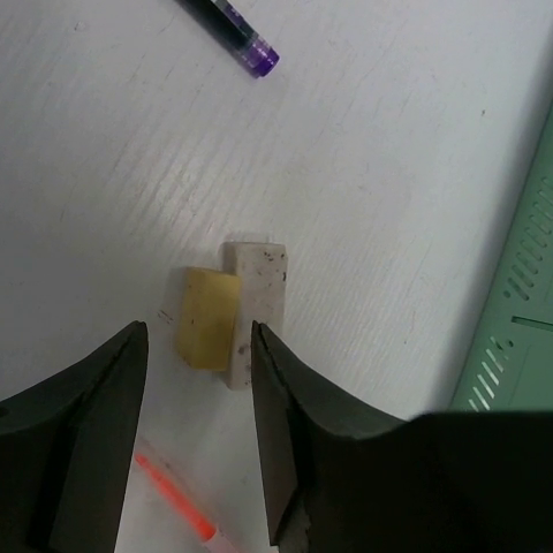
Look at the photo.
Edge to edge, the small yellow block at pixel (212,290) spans 1.9 cm.
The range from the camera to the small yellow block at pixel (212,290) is 15.0 cm.
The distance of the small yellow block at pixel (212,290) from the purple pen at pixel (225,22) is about 9.2 cm.
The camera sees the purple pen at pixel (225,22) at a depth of 15.3 cm.
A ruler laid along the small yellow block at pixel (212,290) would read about 3.4 cm.
